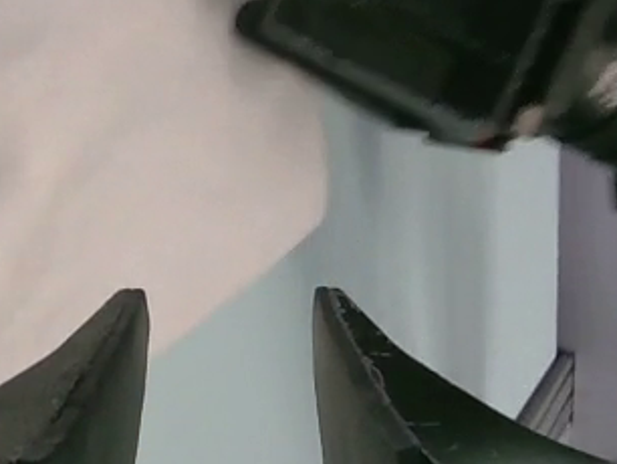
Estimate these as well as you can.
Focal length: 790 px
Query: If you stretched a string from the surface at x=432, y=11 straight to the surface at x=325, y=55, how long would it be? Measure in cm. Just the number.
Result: 3.9
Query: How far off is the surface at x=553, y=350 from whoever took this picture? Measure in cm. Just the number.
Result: 80.9
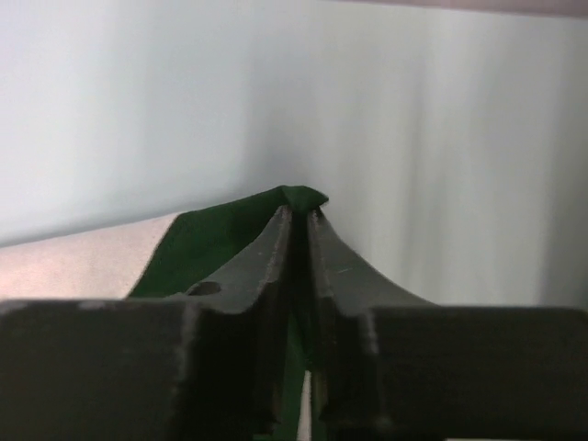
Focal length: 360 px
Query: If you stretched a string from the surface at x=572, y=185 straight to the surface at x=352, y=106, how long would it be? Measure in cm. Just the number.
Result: 14.3
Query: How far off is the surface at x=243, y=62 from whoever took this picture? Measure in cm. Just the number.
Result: 20.2
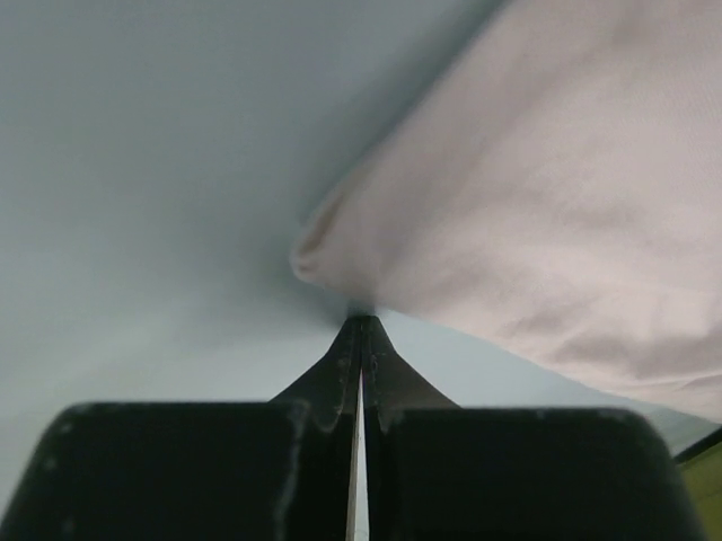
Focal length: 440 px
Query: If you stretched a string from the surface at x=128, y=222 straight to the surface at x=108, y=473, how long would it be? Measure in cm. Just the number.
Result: 7.7
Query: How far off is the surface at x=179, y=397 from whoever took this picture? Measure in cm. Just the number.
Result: 15.1
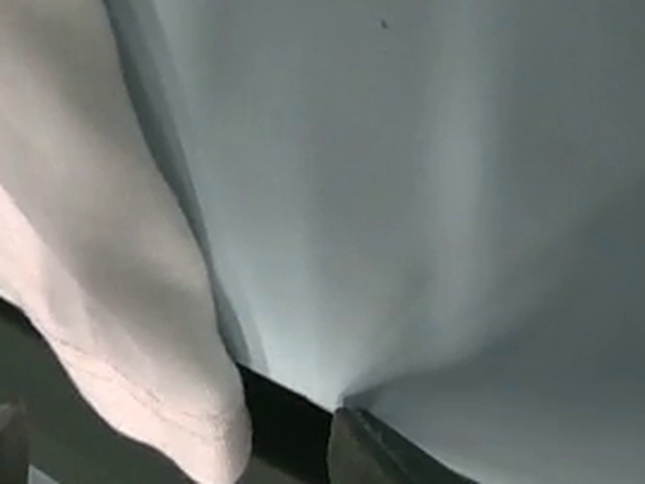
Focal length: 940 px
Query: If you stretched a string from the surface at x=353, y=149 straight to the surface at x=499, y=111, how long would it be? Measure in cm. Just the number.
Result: 2.0
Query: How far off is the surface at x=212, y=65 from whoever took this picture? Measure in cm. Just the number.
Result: 10.7
